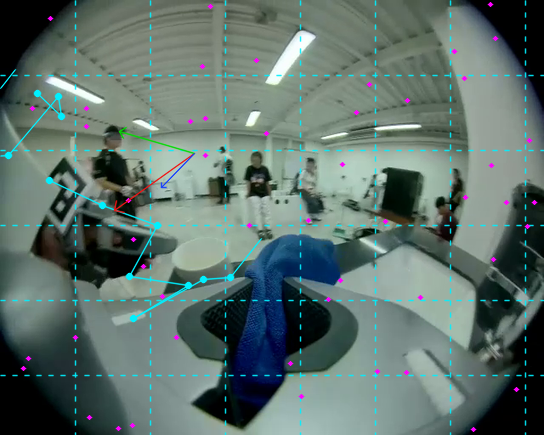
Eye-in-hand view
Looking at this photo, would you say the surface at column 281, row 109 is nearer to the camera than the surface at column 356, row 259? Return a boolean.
false
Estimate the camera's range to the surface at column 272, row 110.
3.14 metres
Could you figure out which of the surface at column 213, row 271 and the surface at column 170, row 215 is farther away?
the surface at column 170, row 215
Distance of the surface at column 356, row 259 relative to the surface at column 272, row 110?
4.31 metres
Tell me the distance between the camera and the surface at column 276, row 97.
2.47 metres
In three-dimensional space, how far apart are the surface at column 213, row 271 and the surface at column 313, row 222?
2.87 metres
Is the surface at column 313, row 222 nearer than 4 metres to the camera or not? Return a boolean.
true
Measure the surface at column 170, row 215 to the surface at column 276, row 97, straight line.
4.08 metres
